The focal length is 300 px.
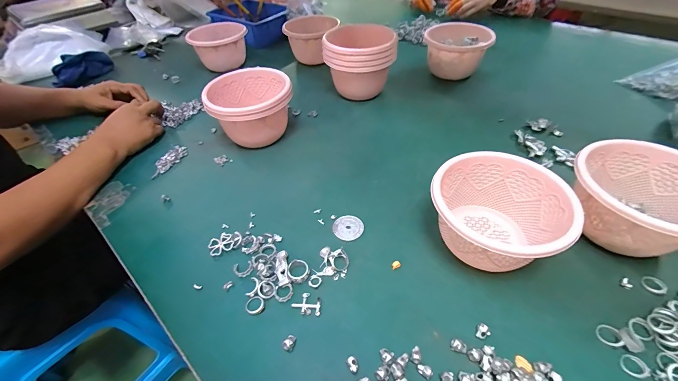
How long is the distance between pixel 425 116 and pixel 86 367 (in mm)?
1252

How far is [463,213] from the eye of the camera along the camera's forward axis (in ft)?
1.39

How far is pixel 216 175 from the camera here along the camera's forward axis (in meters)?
0.51

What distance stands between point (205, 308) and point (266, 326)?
0.252 feet

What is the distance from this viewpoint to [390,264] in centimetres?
37.8

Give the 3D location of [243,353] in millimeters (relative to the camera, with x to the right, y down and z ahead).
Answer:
(-102, 173, 319)

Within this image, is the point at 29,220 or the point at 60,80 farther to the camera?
the point at 60,80

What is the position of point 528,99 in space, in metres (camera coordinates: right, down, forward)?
(0.389, -0.187, 0.618)

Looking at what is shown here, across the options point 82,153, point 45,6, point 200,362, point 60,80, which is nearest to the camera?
point 200,362

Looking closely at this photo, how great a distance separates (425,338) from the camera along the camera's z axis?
315mm

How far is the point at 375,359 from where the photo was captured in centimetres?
30.2

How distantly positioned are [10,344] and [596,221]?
0.93 meters

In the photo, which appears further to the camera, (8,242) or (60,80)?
(60,80)

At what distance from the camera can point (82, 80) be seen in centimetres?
77.4

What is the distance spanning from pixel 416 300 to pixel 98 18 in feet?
3.99

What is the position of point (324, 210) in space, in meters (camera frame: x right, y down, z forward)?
(-0.021, 0.030, 0.448)

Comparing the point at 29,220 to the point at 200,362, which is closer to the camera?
the point at 200,362

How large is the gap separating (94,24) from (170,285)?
988 mm

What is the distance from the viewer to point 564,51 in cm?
79.7

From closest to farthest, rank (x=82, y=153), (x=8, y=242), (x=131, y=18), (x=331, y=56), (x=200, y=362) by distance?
(x=200, y=362) < (x=8, y=242) < (x=82, y=153) < (x=331, y=56) < (x=131, y=18)

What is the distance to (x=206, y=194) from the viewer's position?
1.596 feet

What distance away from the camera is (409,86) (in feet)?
2.27

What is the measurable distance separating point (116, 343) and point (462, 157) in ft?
3.98
